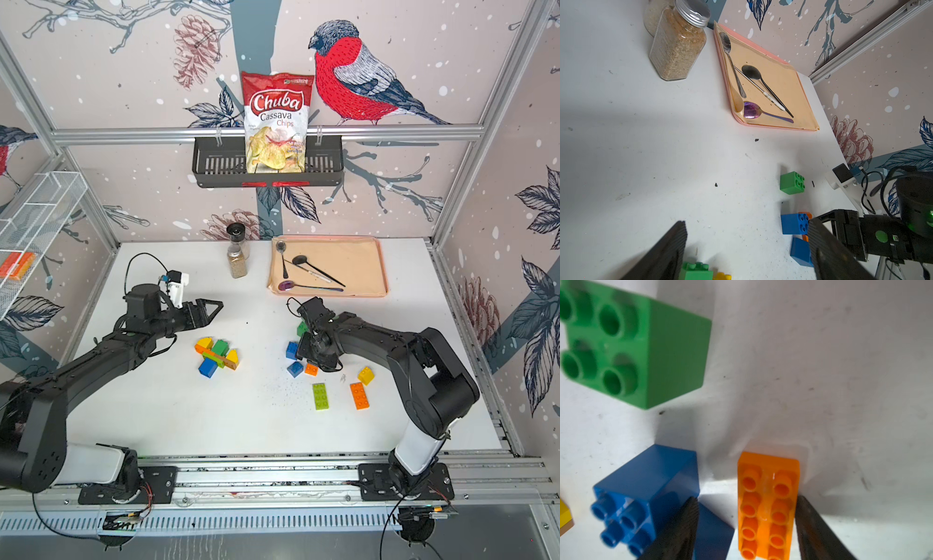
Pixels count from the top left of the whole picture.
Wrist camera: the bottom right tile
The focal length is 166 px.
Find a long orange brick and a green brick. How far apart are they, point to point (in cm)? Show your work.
Long orange brick: pixel (767, 507), depth ≈ 8.5 cm
Green brick: pixel (630, 340), depth ≈ 4.8 cm
Offset across the image ≈ 7.9 cm
Depth offset = 8.5 − 4.8 = 3.7 cm
Straight-line distance = √(offset across the image² + depth offset²) = √(7.9² + 3.7²) = 8.7 cm
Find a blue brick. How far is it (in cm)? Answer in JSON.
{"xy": [651, 494], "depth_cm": 7.2}
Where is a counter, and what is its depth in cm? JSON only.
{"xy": [866, 366], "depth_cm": 6.9}
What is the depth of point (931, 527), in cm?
8.2
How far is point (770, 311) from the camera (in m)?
0.071
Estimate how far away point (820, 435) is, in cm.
8.2
